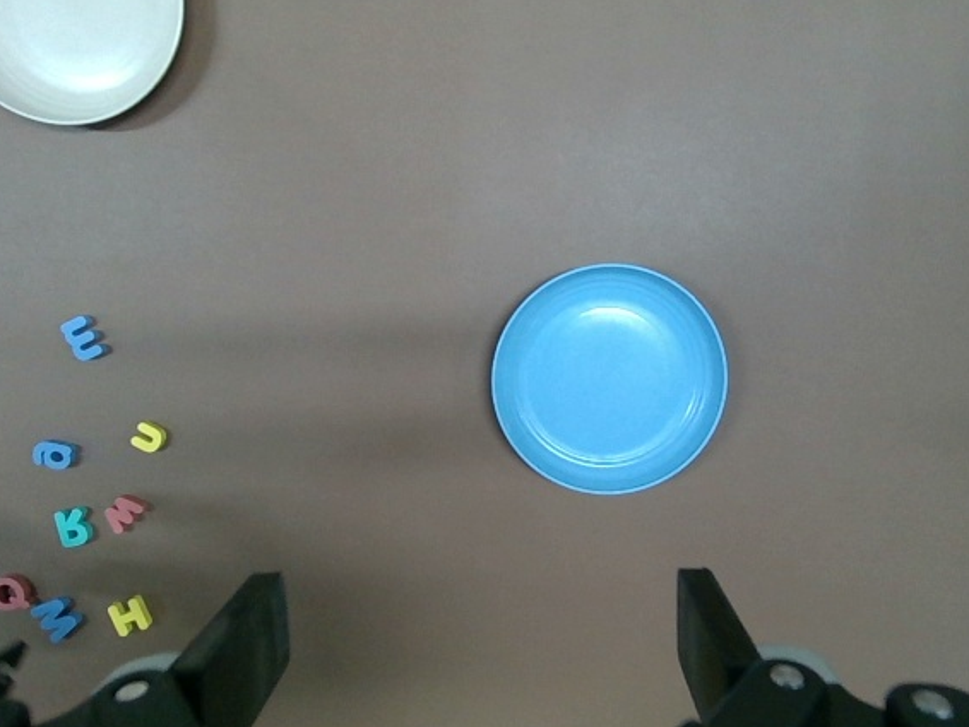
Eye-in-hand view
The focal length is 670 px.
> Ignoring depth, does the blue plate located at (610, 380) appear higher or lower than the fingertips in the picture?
In the picture, the blue plate located at (610, 380) appears higher than the fingertips.
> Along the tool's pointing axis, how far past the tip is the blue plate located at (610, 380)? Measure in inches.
Estimated 16.1 inches.
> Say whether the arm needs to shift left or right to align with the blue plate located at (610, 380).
It's right for the blue plate located at (610, 380).
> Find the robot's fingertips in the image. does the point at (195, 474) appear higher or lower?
In the image, the point at (195, 474) appears higher than the robot's fingertips.
